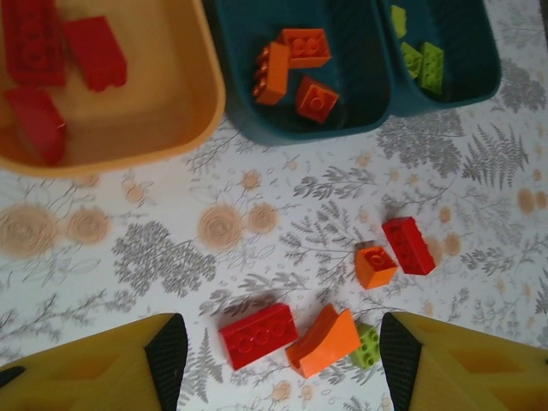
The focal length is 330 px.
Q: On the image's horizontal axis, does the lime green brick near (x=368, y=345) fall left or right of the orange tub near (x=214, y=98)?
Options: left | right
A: right
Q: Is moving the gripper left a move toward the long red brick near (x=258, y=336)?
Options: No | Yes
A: Yes
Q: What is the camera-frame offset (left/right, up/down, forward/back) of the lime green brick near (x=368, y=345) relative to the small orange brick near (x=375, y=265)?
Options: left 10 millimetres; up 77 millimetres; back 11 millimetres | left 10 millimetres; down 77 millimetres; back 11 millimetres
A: left 10 millimetres; down 77 millimetres; back 11 millimetres
